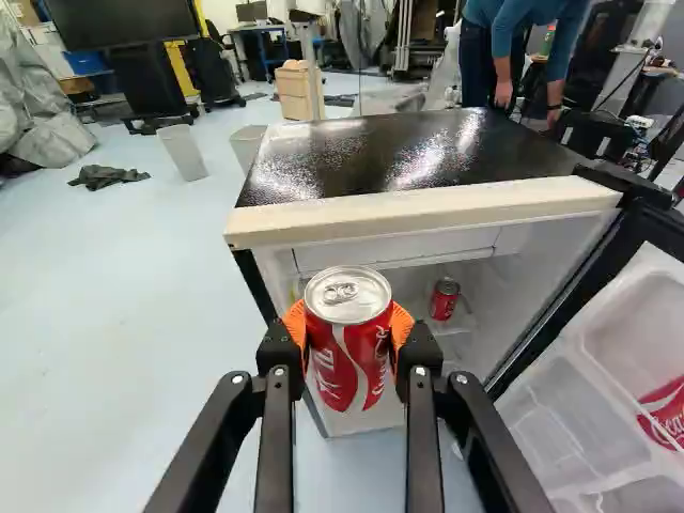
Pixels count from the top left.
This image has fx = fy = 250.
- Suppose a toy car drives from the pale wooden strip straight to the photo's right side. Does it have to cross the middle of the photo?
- no
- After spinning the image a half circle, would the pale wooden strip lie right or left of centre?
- left
